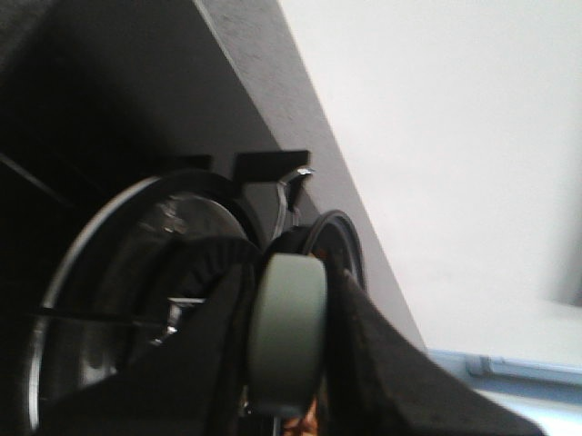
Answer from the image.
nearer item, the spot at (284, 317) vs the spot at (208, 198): spot at (284, 317)
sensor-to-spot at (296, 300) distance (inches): 4.0
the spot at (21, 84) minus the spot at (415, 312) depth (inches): -30.5
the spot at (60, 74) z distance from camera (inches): 7.5
